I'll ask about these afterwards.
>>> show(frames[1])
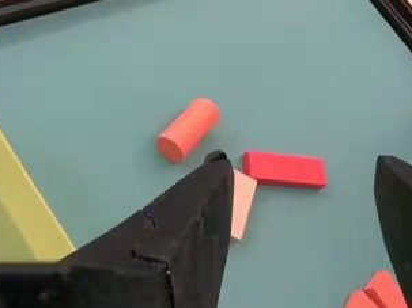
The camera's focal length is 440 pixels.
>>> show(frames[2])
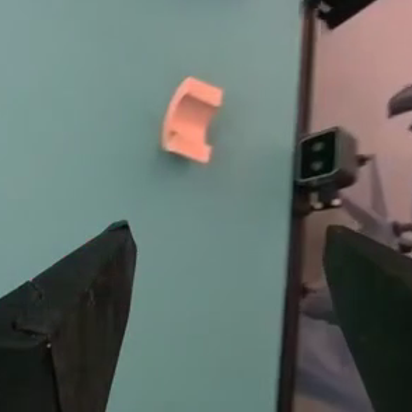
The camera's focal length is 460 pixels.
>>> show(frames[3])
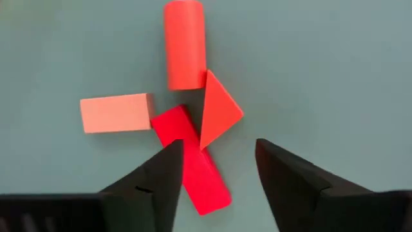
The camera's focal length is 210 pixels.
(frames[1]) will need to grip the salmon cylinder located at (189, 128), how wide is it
3.2 cm.
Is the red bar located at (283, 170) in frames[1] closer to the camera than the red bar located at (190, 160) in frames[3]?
No.
